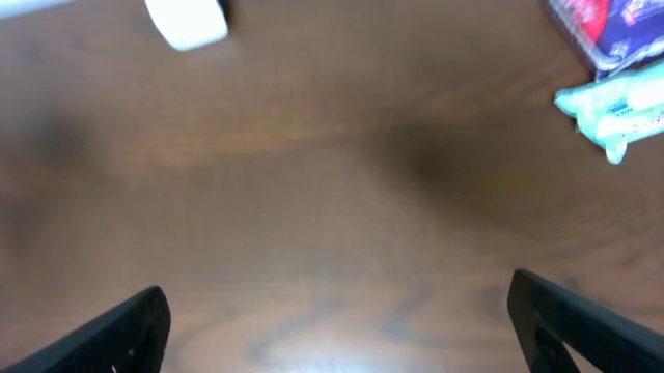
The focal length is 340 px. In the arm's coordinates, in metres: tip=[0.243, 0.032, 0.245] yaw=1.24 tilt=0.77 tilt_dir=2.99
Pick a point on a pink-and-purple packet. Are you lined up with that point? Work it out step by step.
Pink-and-purple packet: at (614, 27)
Spot straight below the gripper: (372, 301)
Error right in the picture ≈ 0.244 m
Error up in the picture ≈ 0.254 m
Picture right, in the arm's axes = (cos(yaw), sin(yaw)) = (cos(1.24), sin(1.24)) = (0.325, 0.946)
Picture up, in the arm's axes = (-sin(yaw), cos(yaw)) = (-0.946, 0.325)
Move = error right × picture right + error up × picture up = 0.244 × (0.325, 0.946) + 0.254 × (-0.946, 0.325) = (-0.161, 0.313) m
New position = tip + move = (0.243, 0.032) + (-0.161, 0.313) = (0.082, 0.345) m
Length of the move = √((-0.161)² + 0.313²) = 0.352 m
Lined up (within 0.02 m)? 0.352 ≥ 0.02, so no
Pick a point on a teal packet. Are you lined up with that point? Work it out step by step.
Teal packet: at (614, 105)
Spot straight below the gripper: (372, 301)
Error right in the picture ≈ 0.244 m
Error up in the picture ≈ 0.184 m
Picture right, in the arm's axes = (cos(yaw), sin(yaw)) = (cos(1.24), sin(1.24)) = (0.325, 0.946)
Picture up, in the arm's axes = (-sin(yaw), cos(yaw)) = (-0.946, 0.325)
Move = error right × picture right + error up × picture up = 0.244 × (0.325, 0.946) + 0.184 × (-0.946, 0.325) = (-0.095, 0.291) m
New position = tip + move = (0.243, 0.032) + (-0.095, 0.291) = (0.148, 0.323) m
Length of the move = √((-0.095)² + 0.291²) = 0.306 m
Lined up (within 0.02 m)? 0.306 ≥ 0.02, so no
